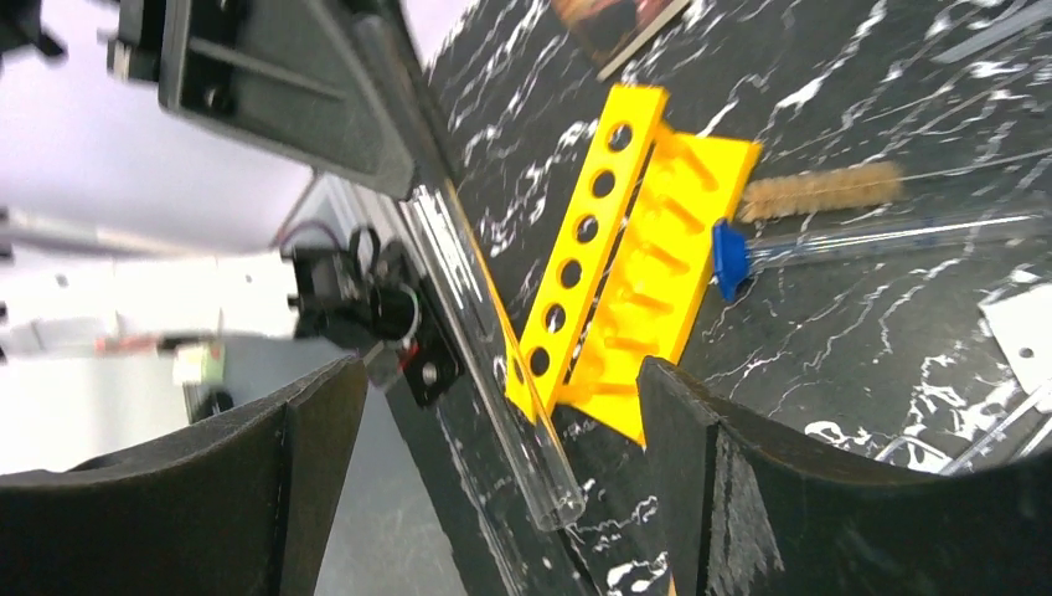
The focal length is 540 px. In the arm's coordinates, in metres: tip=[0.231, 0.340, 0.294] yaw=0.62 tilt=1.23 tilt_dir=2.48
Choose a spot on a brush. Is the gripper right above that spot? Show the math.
Brush: at (867, 185)
Spot straight below the gripper: (769, 409)
Gap right in the image: about 0.079 m
Gap up in the image: about 0.129 m
Image right, in the arm's axes = (cos(yaw), sin(yaw)) = (cos(0.62), sin(0.62)) = (0.814, 0.581)
Image up, in the arm's axes = (-sin(yaw), cos(yaw)) = (-0.581, 0.814)
Move = gap right * image right + gap up * image up = 0.079 * (0.814, 0.581) + 0.129 * (-0.581, 0.814) = (-0.011, 0.151) m
New position = tip + move = (0.231, 0.340) + (-0.011, 0.151) = (0.220, 0.491) m
Distance to move = sqrt((-0.011)^2 + 0.151^2) = 0.151 m
Lined up (within 0.02 m)? 0.151 >= 0.02, so no
